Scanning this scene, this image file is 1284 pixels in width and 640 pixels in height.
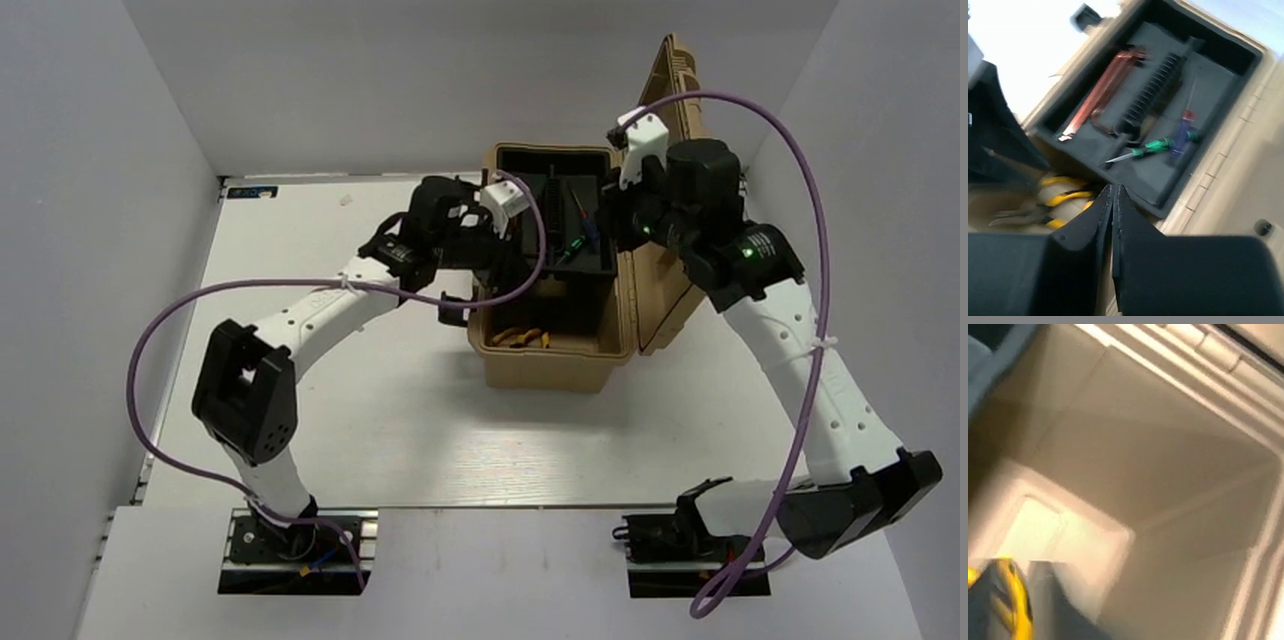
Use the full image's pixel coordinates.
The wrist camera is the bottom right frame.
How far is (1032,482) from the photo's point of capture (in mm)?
375

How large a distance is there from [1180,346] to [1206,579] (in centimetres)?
11.4

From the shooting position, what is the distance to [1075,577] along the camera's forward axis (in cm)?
36.8

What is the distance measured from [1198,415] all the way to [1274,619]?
10.5 centimetres

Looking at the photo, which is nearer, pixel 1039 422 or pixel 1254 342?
pixel 1254 342

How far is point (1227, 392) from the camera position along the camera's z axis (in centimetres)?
26.0

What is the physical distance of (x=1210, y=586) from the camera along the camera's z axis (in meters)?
0.257

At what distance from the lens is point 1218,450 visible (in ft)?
0.938

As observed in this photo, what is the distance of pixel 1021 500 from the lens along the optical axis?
1.212ft

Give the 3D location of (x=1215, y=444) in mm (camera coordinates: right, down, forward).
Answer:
(46, -19, 282)

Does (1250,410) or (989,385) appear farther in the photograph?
(1250,410)

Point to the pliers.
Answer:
[1021, 621]

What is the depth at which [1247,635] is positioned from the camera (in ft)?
0.730

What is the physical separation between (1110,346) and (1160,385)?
3.2 cm

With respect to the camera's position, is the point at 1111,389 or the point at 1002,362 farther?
the point at 1111,389

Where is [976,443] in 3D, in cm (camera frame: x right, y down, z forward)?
(-10.5, -2.8, 35.0)

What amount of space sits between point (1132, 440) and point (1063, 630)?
0.726 feet

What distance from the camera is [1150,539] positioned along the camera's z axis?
0.362 metres
